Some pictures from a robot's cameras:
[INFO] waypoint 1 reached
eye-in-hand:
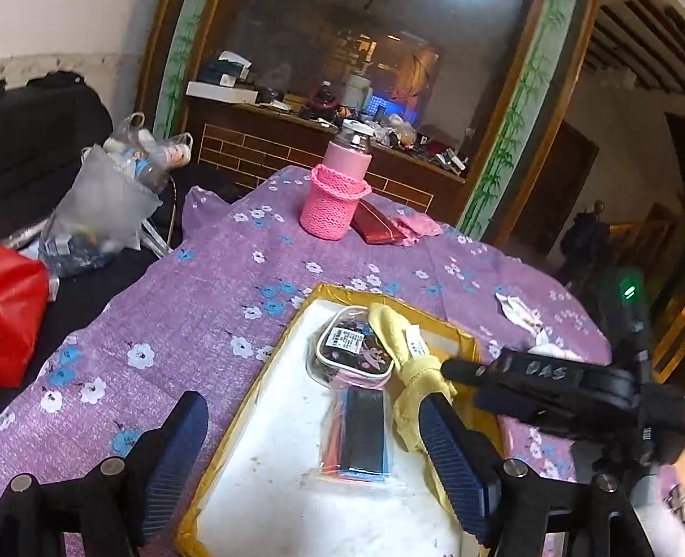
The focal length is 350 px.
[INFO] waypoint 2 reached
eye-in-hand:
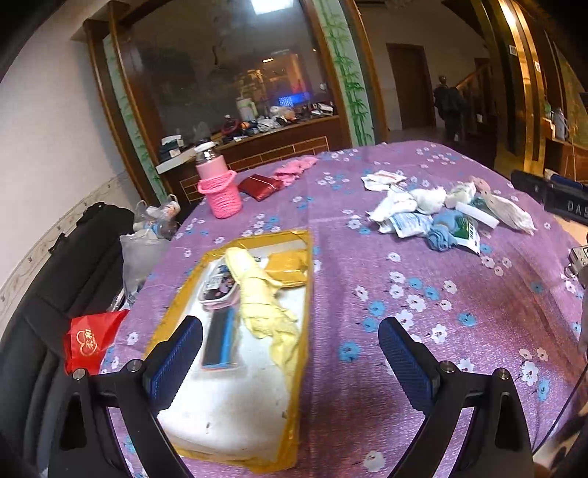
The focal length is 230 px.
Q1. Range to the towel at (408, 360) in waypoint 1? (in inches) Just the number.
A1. 11.1

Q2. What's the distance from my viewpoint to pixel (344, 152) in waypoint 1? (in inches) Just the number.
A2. 18.7

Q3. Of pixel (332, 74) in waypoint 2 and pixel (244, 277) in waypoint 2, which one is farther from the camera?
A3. pixel (332, 74) in waypoint 2

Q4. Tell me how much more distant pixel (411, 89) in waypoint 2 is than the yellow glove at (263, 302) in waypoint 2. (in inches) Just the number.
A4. 116.5

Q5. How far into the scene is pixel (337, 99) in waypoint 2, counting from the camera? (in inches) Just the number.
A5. 41.0

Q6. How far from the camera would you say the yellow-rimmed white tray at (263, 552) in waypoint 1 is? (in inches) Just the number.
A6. 5.8

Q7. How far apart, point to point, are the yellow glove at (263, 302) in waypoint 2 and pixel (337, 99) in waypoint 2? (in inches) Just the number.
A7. 49.8

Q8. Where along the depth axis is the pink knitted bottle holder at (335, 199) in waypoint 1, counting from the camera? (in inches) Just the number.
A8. 19.6

